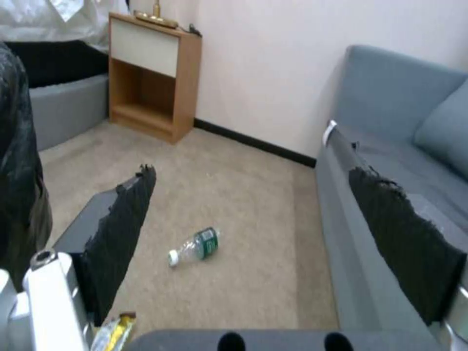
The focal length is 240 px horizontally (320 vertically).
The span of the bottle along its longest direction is 6.3 inches.
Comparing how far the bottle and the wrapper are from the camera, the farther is the bottle.
